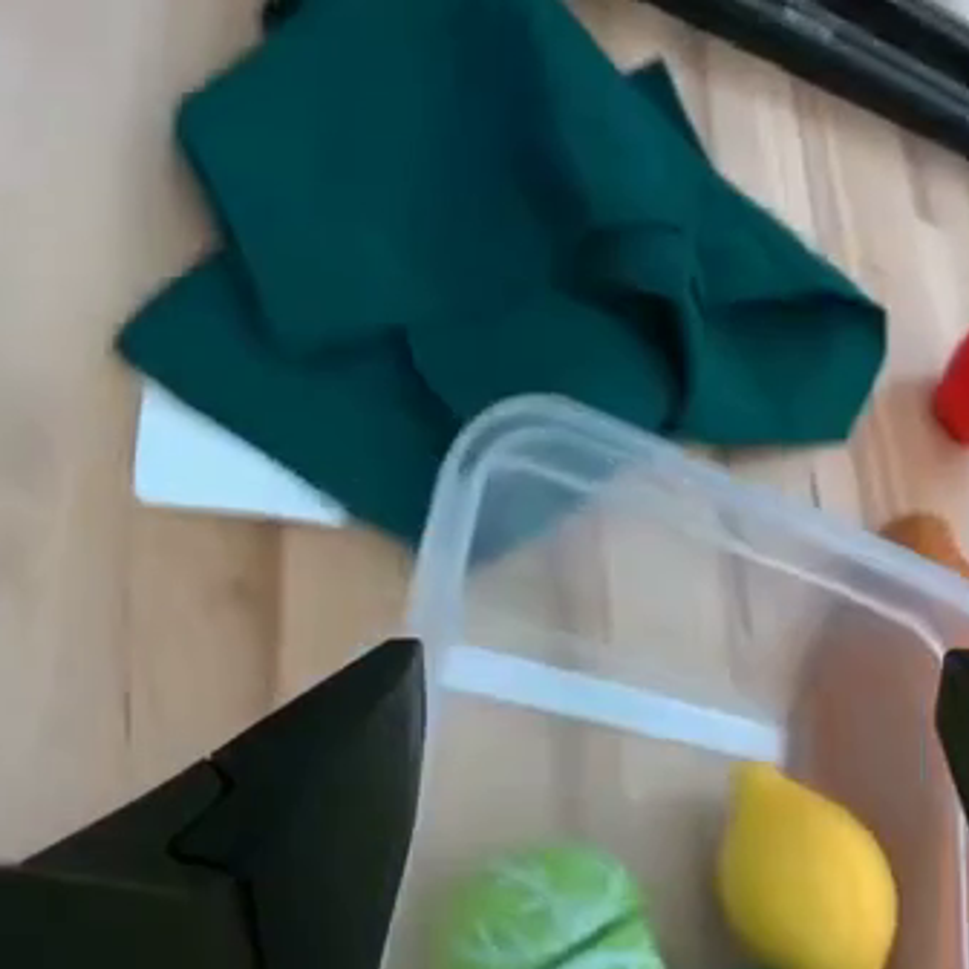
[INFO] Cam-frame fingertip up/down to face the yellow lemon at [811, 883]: Down.
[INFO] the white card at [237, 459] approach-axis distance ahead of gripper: 4.8 in.
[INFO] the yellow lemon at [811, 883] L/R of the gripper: Right.
